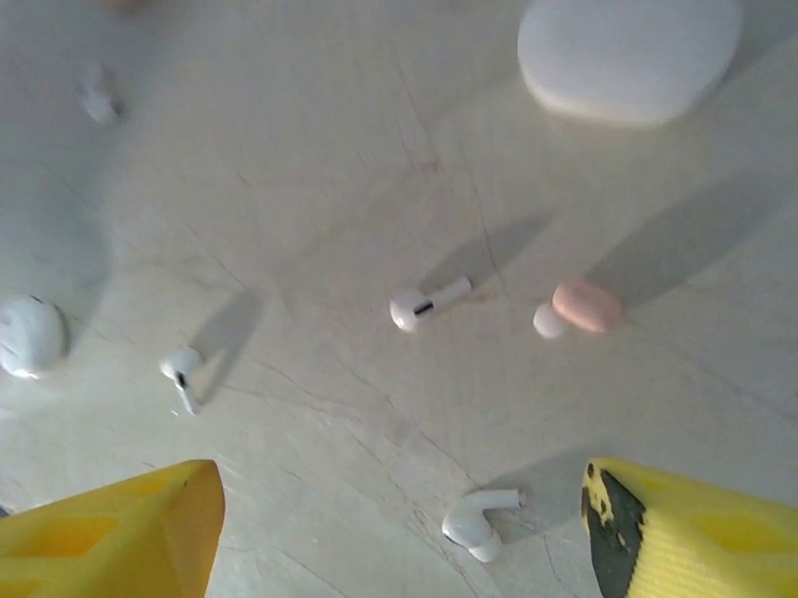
With a dark bar growing down from the image's top, would the white pebble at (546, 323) stay uncovered longer than the white earbud at (466, 526)?
No

Swiping the white pebble away from the gripper: right or left, from the camera's view?
Right

Would taping a card over the left half of the image leave the white pebble mostly uncovered?
Yes

